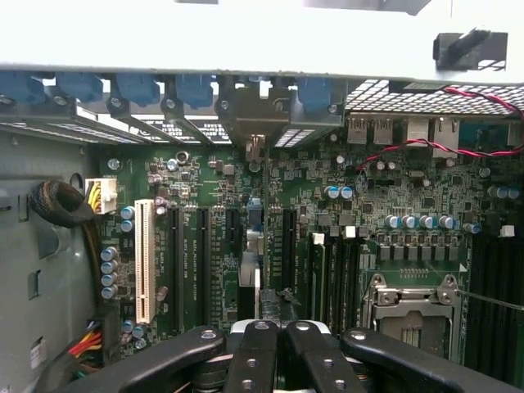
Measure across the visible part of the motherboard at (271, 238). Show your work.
True span ≈ 27.2 cm
Edges: (103, 235), (471, 242)
Apparent span = √((471 - 103)² + (242 - 235)²) = 368 px
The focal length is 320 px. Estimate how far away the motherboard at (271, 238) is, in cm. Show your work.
Depth = focal length × true span / apparent span = 320 × 27.2 / 368 = 23.7 cm
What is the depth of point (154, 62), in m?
0.080
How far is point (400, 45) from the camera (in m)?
0.081
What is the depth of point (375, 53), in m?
0.081
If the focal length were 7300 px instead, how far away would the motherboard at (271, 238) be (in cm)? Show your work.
Depth = focal length × true span / apparent span = 7300 × 27.2 / 368 = 539.6 cm
